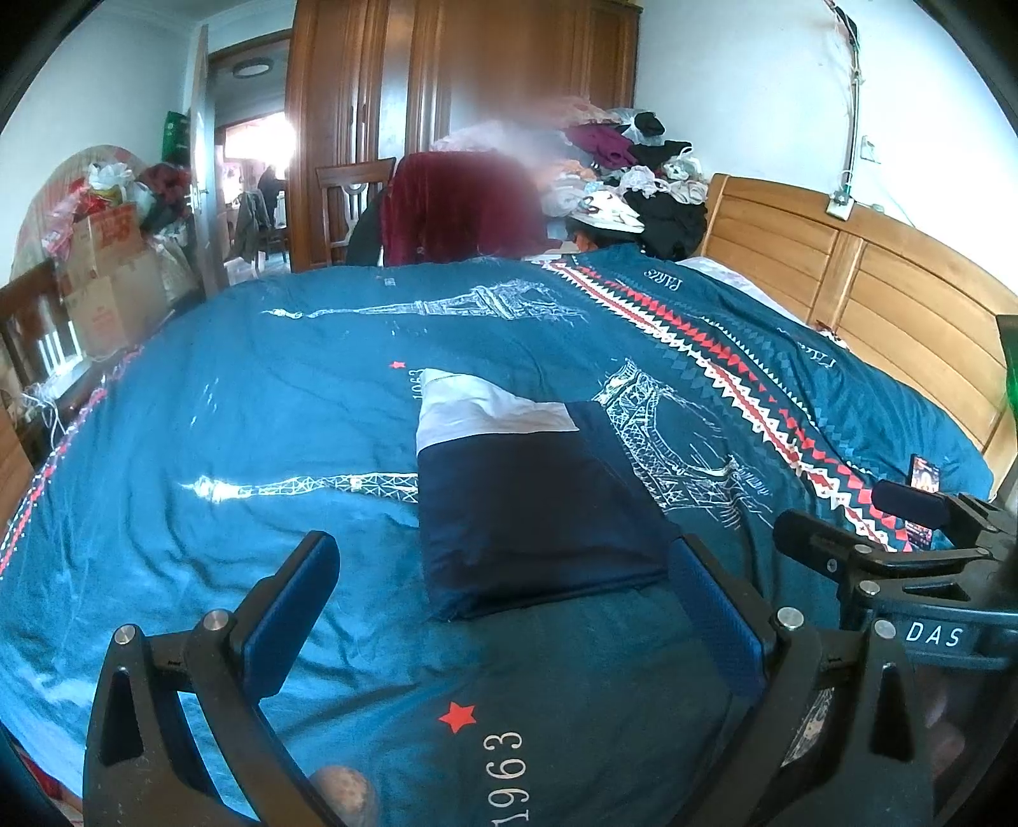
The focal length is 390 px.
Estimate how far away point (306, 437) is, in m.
0.50
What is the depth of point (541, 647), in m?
0.30
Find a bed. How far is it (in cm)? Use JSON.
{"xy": [191, 414], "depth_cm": 49.9}
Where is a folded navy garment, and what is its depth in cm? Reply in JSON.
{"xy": [529, 503], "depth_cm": 41.7}
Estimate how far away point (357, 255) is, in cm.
150.3
